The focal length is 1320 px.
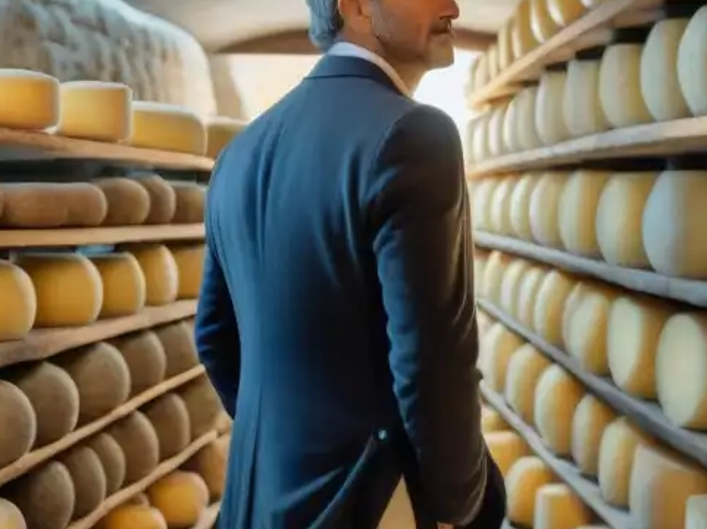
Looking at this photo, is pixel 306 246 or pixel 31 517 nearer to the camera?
pixel 306 246

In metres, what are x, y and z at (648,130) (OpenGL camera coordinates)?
(0.56, 0.25, -2.48)

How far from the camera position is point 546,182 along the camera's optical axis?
3707 millimetres

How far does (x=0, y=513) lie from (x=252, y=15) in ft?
15.4

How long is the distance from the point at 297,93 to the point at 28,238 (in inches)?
35.7

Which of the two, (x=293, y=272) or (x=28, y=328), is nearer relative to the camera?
(x=293, y=272)

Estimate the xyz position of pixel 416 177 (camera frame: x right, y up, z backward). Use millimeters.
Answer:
(82, 113, -1702)

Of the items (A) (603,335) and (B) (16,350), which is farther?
(A) (603,335)

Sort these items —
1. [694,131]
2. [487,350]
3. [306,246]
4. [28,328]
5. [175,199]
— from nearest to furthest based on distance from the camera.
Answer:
[306,246] → [694,131] → [28,328] → [175,199] → [487,350]

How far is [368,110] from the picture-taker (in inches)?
69.8

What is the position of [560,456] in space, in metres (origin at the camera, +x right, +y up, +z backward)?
(0.55, -0.51, -3.51)

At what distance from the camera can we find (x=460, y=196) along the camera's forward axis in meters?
1.76

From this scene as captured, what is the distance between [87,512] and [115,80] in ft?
9.35

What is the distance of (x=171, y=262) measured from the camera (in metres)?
3.84

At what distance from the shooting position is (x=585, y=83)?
316 centimetres

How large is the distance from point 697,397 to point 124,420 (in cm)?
163

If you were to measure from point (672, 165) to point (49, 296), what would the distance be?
1.39 metres

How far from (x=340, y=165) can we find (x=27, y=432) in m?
1.05

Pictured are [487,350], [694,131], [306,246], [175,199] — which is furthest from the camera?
[487,350]

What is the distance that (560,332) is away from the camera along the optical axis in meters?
3.56

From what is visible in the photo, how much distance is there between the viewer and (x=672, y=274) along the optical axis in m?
2.42

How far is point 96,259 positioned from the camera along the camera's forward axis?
337 cm

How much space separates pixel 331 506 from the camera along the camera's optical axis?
1.77 meters
